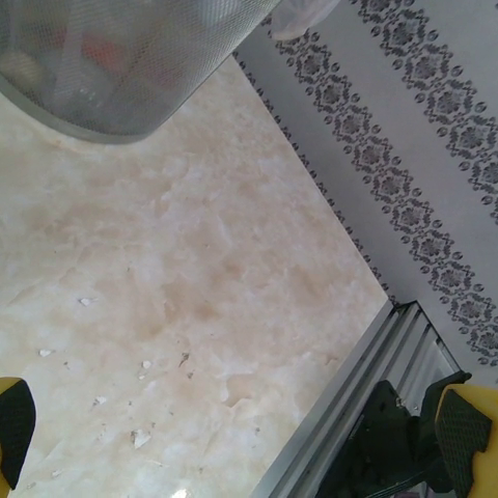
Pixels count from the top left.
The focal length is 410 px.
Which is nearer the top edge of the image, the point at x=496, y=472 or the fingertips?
the fingertips
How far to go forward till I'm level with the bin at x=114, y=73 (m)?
0.290
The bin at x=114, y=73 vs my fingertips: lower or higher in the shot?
higher
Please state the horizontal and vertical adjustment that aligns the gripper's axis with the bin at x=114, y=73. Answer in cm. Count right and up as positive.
-9.8, 5.8
